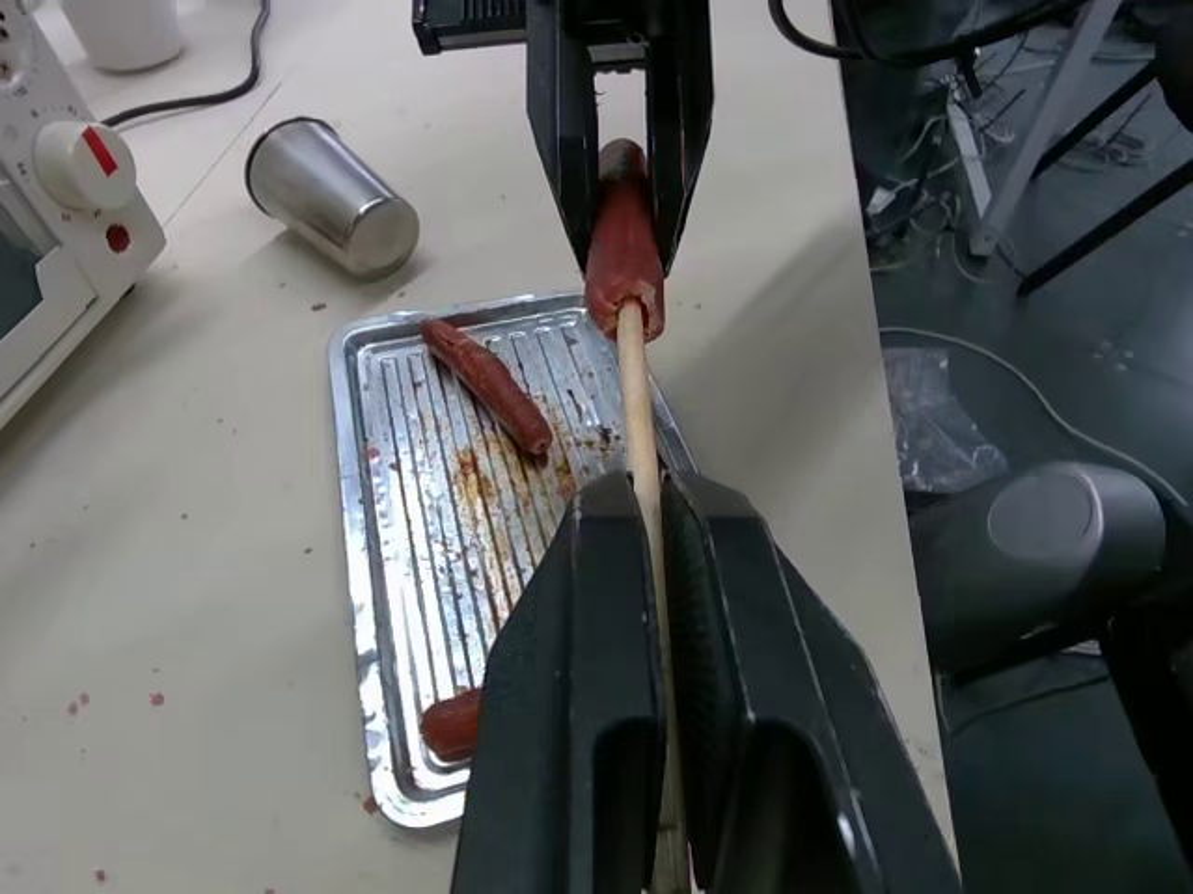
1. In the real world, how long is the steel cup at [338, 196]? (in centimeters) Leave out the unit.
9.8
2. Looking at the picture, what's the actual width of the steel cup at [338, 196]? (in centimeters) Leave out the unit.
5.2
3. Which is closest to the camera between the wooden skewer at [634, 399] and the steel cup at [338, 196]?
wooden skewer
